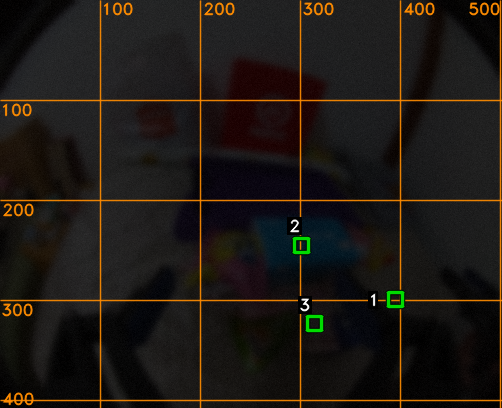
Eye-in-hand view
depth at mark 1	27 cm
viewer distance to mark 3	20 cm
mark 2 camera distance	25 cm
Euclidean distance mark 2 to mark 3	11 cm
